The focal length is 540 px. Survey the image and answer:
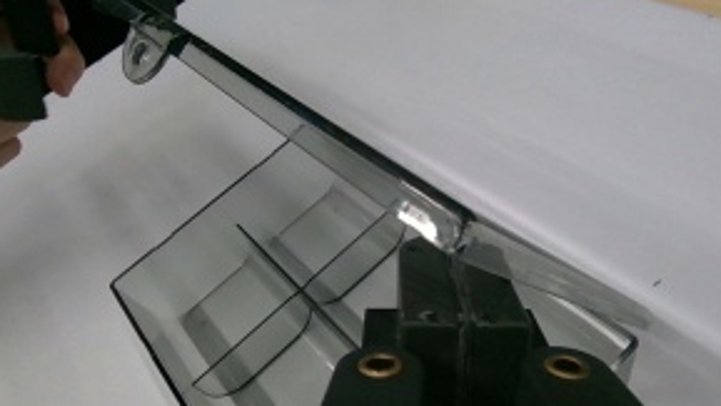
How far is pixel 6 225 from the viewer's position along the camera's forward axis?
0.381m

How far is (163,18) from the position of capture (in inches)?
9.29

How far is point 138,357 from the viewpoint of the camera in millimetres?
273

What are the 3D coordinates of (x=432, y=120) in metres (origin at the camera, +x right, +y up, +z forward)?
(0.042, 0.047, 0.314)

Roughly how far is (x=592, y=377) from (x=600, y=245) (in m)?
0.181

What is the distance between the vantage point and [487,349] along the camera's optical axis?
0.251 ft

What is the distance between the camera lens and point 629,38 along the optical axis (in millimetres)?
306

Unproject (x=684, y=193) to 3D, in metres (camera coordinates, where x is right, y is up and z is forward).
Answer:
(0.145, 0.005, 0.235)

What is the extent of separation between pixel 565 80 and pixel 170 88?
11.33 inches

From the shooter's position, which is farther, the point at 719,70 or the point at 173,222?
the point at 173,222

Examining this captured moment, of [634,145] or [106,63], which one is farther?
[106,63]

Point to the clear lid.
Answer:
(358, 163)

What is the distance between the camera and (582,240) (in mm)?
236

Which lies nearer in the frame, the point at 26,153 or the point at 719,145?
the point at 719,145

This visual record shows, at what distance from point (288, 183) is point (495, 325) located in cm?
21.9

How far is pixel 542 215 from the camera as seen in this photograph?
251 millimetres

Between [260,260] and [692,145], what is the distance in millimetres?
220

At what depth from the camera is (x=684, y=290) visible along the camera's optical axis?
0.208m
